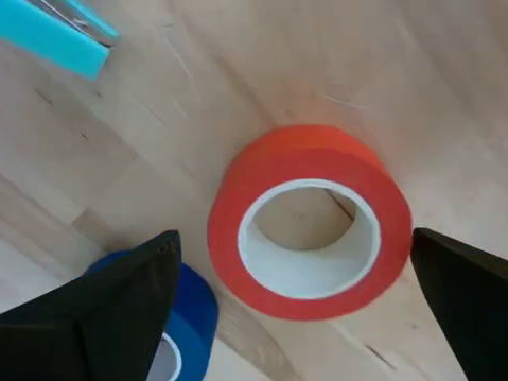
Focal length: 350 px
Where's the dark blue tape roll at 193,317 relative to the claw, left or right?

Left!

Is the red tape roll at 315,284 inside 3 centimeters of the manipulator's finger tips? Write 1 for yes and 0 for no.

1

